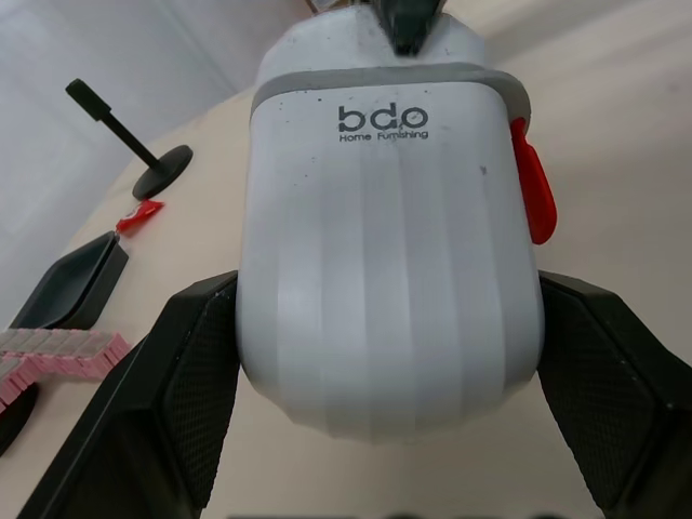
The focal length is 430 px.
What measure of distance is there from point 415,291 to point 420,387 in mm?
16

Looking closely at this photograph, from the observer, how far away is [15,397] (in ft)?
1.002

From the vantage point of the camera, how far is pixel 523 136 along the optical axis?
0.343 feet

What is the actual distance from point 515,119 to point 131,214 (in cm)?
47.6

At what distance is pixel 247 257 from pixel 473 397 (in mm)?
50

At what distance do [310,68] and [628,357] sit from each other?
8.5cm

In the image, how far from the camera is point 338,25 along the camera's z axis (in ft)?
0.337

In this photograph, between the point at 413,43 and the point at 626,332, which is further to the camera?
the point at 413,43

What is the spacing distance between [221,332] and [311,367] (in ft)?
0.068

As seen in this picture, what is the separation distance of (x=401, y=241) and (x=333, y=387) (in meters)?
0.028

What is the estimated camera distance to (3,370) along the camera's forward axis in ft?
1.006

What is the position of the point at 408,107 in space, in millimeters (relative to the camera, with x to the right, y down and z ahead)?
(12, -32, 90)

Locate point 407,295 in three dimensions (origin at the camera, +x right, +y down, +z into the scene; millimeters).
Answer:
(10, 6, 74)

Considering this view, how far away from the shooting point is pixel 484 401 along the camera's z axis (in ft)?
0.245

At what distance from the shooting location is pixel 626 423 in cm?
6.2

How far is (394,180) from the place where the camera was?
0.273 ft

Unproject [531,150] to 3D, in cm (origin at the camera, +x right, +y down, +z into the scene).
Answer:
(4.5, -2.7, 10.5)

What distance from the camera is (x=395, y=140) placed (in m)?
0.087

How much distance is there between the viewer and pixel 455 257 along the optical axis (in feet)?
0.253
